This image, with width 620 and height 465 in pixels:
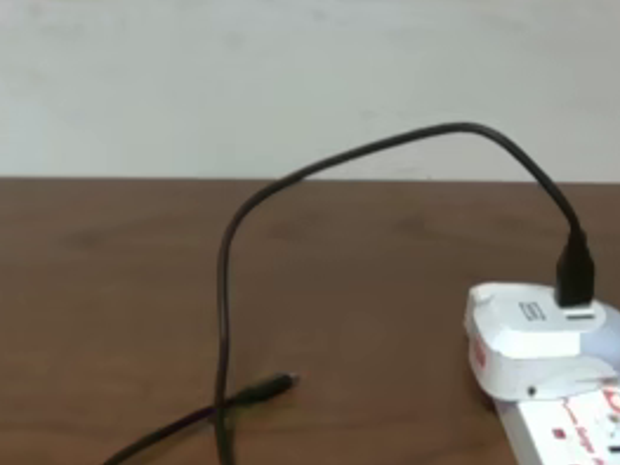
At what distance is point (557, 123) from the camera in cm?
59.3

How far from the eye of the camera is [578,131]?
1.956 ft

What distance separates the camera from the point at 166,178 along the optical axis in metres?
0.61

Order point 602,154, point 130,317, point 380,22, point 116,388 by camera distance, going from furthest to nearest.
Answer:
point 602,154
point 380,22
point 130,317
point 116,388

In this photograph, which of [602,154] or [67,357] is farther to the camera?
[602,154]

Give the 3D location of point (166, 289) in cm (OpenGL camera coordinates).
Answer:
(-8.7, -3.5, -47.0)

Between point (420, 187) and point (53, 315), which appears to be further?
point (420, 187)

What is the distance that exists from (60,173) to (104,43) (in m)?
0.11

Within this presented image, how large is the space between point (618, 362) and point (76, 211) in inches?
15.29

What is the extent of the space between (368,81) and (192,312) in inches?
9.31

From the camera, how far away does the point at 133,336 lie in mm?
423

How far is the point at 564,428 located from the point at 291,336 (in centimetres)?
16.1

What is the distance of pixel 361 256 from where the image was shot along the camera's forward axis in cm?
51.0

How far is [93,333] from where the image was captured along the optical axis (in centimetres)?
42.5

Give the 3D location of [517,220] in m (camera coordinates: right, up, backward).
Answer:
(0.152, 0.008, -0.557)

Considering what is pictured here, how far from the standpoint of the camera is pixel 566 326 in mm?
340

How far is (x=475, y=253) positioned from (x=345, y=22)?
0.628 ft

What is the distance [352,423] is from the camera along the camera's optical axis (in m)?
0.36

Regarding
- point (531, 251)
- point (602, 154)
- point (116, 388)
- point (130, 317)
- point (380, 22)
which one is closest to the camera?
point (116, 388)

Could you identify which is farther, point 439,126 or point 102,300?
point 439,126

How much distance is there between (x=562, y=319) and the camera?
0.34 metres

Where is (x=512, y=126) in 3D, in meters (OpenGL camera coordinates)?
(0.157, 0.081, -0.595)

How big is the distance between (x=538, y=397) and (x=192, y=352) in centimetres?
18.2
